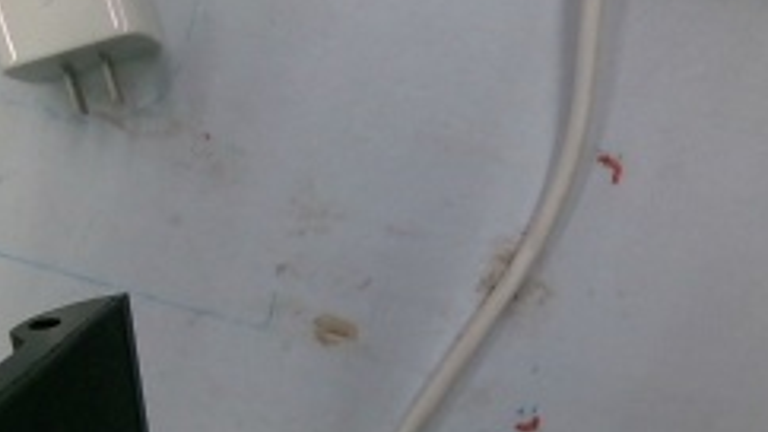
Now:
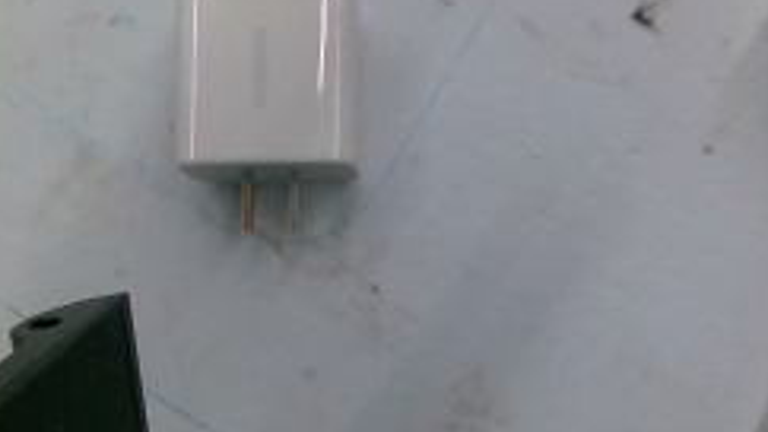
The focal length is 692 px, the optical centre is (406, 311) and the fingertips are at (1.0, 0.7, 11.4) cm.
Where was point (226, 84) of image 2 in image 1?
out of view
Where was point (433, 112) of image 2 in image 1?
out of view
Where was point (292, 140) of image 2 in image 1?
[86, 25]
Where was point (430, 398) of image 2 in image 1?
[277, 214]
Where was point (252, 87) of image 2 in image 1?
out of view
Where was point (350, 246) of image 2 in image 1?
[176, 106]
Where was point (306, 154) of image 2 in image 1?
[101, 34]
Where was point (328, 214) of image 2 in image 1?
[150, 84]
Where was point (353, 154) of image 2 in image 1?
[145, 24]
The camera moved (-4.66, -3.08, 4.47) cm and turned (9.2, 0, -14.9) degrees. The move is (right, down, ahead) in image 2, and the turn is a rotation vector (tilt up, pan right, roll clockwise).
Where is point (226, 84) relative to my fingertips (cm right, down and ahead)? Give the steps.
In image 1: out of view, so can't triangulate
Depth: about 17.5 cm
Right of the camera = (x - centre x) * depth / focal length = (226 - 406) * 17.5 / 692 = -4.6 cm
Down from the camera = (y - centre y) * depth / focal length = (84 - 311) * 17.5 / 692 = -5.7 cm
Offset = (right, down, depth) - fingertips = (-4.6, -5.7, 17.5) - (1.0, 0.7, 11.4) = (-5.6, -6.4, 6.1) cm
Would the fingertips close on that exact spot? no
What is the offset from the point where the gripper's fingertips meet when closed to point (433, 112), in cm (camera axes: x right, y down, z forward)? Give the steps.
In image 1: out of view, so can't triangulate
Depth: about 20.1 cm
Right of the camera = (x - centre x) * depth / focal length = (433 - 406) * 20.1 / 692 = 0.8 cm
Down from the camera = (y - centre y) * depth / focal length = (112 - 311) * 20.1 / 692 = -5.8 cm
Offset = (right, down, depth) - fingertips = (0.8, -5.8, 20.1) - (1.0, 0.7, 11.4) = (-0.2, -6.5, 8.7) cm
Would the fingertips close on that exact spot? no
